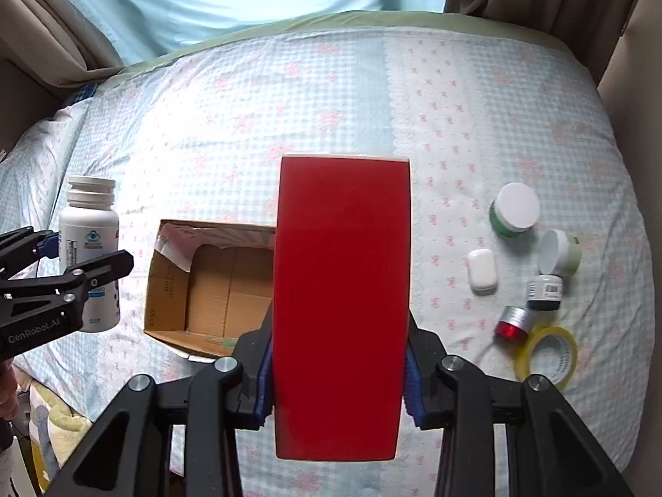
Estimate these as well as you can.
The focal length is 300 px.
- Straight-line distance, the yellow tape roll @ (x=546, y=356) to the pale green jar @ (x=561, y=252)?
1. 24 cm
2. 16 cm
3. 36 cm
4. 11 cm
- 2.
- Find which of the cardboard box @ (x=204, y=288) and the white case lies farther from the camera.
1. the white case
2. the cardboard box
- 2.
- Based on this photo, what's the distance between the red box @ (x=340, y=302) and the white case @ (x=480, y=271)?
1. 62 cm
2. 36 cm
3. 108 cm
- 2.
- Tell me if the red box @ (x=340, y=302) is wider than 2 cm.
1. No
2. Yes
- 2.
